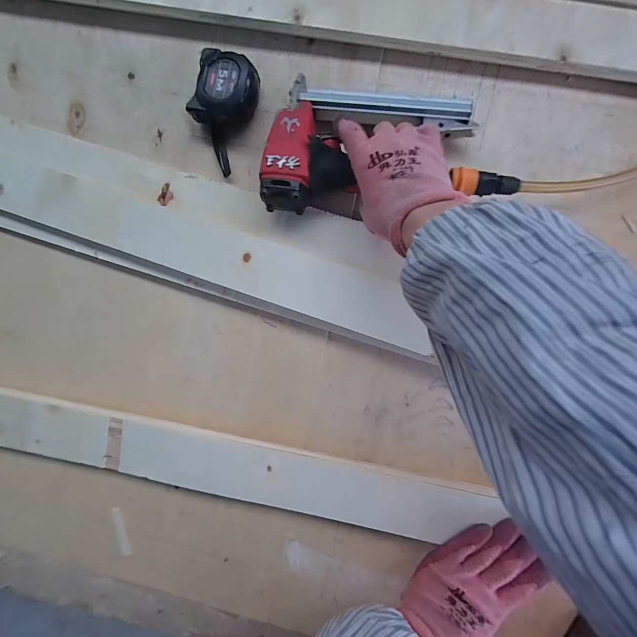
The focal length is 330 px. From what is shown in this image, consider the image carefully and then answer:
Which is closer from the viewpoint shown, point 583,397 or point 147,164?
point 583,397

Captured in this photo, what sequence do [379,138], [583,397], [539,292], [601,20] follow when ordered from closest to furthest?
[583,397] → [539,292] → [379,138] → [601,20]

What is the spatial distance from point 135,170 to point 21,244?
0.577 feet

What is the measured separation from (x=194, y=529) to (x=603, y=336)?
0.470 meters

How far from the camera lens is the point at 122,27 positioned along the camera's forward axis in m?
0.383

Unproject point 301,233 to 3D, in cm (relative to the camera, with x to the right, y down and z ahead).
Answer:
(-1.8, -9.1, 35.3)

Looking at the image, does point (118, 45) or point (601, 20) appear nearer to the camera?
point (601, 20)

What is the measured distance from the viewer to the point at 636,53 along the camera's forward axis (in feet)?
1.084

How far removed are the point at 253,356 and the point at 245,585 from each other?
0.287 metres

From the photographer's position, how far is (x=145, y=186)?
1.235ft

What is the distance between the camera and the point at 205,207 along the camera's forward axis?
0.367 meters

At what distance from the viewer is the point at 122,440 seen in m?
0.373

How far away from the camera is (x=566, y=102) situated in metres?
0.348

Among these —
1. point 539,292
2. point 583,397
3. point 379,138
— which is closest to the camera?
point 583,397

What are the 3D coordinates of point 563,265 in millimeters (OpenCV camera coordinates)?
(119, -26, 159)

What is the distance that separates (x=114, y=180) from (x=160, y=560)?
47.5cm

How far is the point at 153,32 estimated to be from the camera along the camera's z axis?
1.240 ft

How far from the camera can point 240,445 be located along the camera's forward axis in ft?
1.171

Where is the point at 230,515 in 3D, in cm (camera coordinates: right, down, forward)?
(-10.9, 24.5, 40.8)

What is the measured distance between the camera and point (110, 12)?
37.6 cm

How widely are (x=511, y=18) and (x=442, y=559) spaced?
1.809ft

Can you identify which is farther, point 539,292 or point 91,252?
point 91,252

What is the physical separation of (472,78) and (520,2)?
7.4cm
